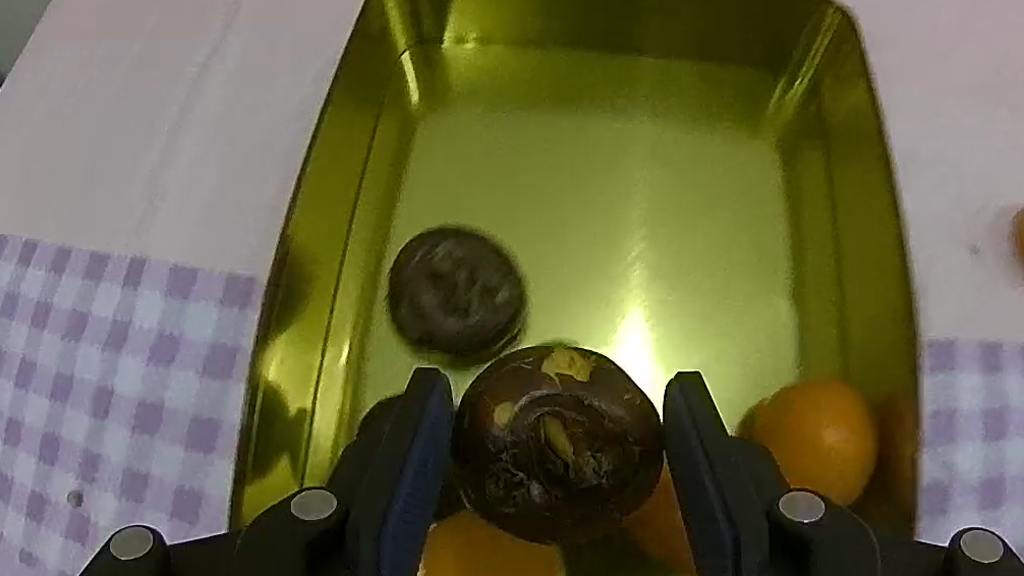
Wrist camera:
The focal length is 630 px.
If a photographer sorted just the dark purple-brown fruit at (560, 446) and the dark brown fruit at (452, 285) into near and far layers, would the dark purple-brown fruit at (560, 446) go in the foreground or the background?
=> the foreground
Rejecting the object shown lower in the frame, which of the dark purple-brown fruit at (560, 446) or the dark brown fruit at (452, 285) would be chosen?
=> the dark brown fruit
